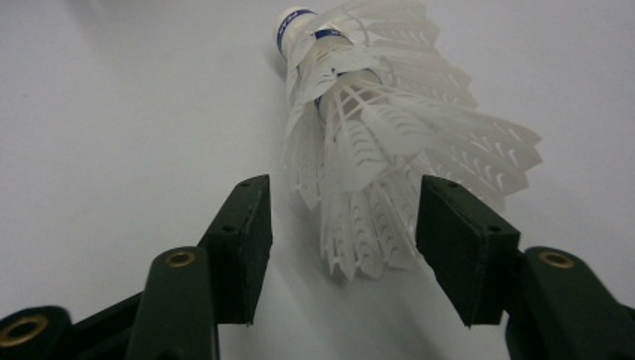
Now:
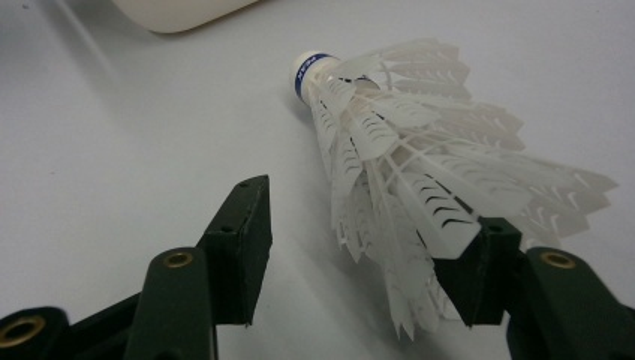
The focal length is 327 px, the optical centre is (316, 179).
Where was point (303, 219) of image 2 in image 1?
[266, 165]
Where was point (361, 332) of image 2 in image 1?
[306, 271]
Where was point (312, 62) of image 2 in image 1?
[293, 17]
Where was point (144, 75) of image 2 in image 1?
[126, 15]
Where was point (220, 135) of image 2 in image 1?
[196, 80]
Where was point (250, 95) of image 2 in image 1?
[232, 46]
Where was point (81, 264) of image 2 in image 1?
[39, 185]
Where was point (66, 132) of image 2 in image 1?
[38, 60]
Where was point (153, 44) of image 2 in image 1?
out of view
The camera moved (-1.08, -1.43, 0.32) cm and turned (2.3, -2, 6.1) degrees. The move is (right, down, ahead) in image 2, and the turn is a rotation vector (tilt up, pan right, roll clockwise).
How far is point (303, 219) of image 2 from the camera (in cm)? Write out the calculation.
Same point in image 1: (266, 165)
Lens distortion: small
With the camera's turn undone = (266, 165) rotated by (-2.3, 2, -6.1) degrees = (277, 183)
Parallax in y = 183 - 219 = -36 px
Pixels from centre = 183 - 179 = 4 px
Depth = (focal length * move down - pixels from centre * move ahead) / parallax = (327 * (-1.43) - 4 * 0.32) / (-36) = (-467.61 - 1.28) / (-36) = -468.89 / (-36) = 13.0 cm
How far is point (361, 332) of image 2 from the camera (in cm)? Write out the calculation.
Same point in image 1: (306, 271)
Lens distortion: small
With the camera's turn undone = (306, 271) rotated by (-2.3, 2, -6.1) degrees = (328, 285)
Parallax in y = 285 - 332 = -47 px
Pixels from centre = 285 - 179 = 106 px
Depth = (focal length * move down - pixels from centre * move ahead) / parallax = (327 * (-1.43) - 106 * 0.32) / (-47) = (-467.61 - 33.92) / (-47) = -501.53 / (-47) = 10.7 cm
